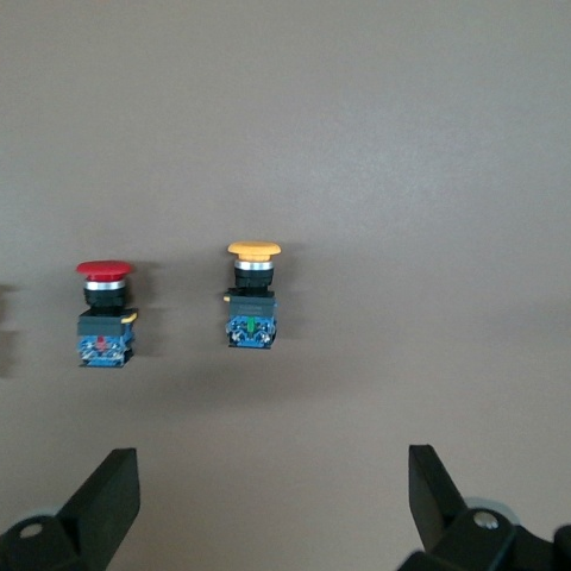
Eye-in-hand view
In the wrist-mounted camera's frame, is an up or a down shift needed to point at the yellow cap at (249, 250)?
up
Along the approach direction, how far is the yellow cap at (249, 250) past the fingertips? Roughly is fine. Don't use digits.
seven inches
